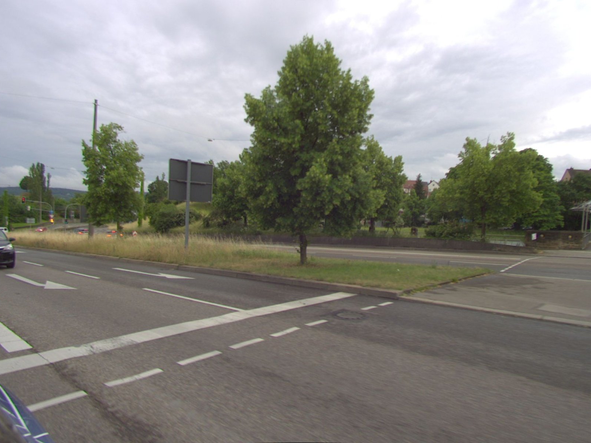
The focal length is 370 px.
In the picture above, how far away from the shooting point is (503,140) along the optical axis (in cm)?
2803

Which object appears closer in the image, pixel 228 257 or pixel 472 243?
pixel 228 257

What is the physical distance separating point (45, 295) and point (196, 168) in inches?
381

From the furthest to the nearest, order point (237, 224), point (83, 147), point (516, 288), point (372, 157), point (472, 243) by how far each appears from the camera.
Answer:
point (237, 224), point (472, 243), point (83, 147), point (372, 157), point (516, 288)

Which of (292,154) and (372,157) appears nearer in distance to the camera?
(372,157)

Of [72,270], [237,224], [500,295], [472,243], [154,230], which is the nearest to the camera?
[500,295]

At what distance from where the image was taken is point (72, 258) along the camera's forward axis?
2186cm

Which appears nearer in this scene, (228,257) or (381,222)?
(228,257)

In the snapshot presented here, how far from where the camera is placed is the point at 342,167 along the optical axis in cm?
1237

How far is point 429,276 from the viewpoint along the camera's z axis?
11.8 metres

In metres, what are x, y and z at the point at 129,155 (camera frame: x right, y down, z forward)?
(-11.09, -4.29, 24.85)

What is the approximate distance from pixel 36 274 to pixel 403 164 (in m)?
29.4

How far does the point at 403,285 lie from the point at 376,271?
3.61m

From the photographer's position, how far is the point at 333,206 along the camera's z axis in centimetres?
1175

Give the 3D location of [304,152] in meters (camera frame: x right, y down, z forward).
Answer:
(0.33, -2.31, 12.73)

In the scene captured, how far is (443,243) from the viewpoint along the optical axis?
2960 centimetres

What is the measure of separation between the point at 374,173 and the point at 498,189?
56.3 ft

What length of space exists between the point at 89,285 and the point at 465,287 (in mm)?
10769

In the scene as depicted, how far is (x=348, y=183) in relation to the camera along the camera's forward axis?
11593 millimetres

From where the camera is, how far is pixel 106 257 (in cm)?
1996

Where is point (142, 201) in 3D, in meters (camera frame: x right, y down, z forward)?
(-10.39, -1.35, 25.17)

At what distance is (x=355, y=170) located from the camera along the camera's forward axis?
1264 cm

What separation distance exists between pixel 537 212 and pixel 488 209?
3188 mm
